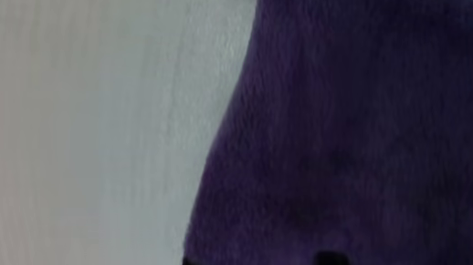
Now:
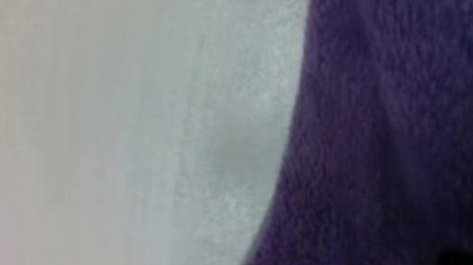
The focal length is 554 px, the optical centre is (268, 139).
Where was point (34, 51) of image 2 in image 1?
[57, 28]
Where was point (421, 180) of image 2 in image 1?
[319, 108]
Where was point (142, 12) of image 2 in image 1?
[132, 0]
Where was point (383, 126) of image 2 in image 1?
[293, 73]
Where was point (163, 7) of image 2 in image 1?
out of view
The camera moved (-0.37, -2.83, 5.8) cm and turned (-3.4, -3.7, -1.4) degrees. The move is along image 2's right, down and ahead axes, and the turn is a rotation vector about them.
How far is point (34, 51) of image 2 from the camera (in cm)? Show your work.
Match in image 1: (57, 28)
Lens distortion: small
Corrected for the turn = (57, 28) rotated by (3.4, 3.7, 1.4) degrees = (98, -8)
Disparity in x = 98 − 34 = 64 px
Pixels from centre = 98 − 268 = -170 px
Depth = (focal length × move right − pixels from centre × move ahead) / disparity = (554 × (-0.37) − (-170) × 5.8) / 64 = (-204.98 − (-986)) / 64 = 781.02 / 64 = 12.2 cm
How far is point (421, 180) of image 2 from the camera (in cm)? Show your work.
Match in image 1: (319, 108)
Lens distortion: small
Corrected for the turn = (319, 108) rotated by (3.4, 3.7, 1.4) degrees = (357, 76)
Disparity in y = 76 − 180 = -104 px
Pixels from centre = 76 − 139 = -63 px
Depth = (focal length × move down − pixels from centre × move ahead) / disparity = (554 × (-2.83) − (-63) × 5.8) / (-104) = (-1567.82 − (-365.4)) / (-104) = -1202.42 / (-104) = 11.6 cm
